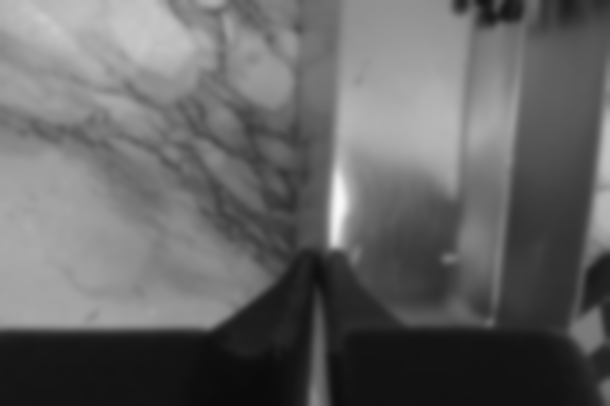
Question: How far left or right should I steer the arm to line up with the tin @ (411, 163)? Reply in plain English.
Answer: Probably 4.0 centimetres right.

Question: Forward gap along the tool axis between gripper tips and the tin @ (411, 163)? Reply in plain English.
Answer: Approx. 5.9 centimetres.

